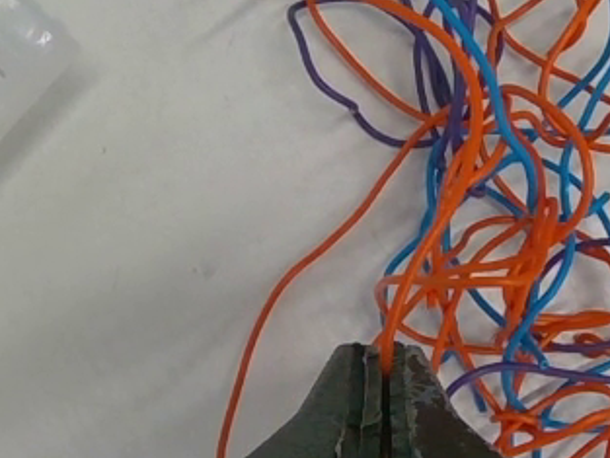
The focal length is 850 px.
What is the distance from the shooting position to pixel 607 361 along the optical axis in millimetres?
205

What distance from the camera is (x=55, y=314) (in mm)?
221

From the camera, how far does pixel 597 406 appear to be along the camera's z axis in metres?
0.204

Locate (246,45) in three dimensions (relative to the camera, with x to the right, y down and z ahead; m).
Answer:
(-0.015, -0.046, 0.225)

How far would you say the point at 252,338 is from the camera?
0.707 feet

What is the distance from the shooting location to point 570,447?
203 mm

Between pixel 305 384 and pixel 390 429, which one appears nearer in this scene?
pixel 390 429

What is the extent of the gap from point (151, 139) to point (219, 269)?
38 millimetres

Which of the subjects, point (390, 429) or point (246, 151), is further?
point (246, 151)

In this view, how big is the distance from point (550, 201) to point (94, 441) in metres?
0.127

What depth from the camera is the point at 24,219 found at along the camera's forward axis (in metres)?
0.225

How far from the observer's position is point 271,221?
0.717ft

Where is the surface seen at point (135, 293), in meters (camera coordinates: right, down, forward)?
(-0.043, 0.017, 0.220)

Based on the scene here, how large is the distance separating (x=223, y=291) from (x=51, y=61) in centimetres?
6.7

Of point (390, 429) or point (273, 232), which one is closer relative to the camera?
point (390, 429)

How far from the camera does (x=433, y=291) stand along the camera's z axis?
20.3 centimetres

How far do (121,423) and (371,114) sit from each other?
0.326 feet

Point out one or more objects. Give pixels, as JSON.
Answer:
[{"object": "orange strand", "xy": [400, 322]}, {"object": "cables", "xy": [534, 205]}]
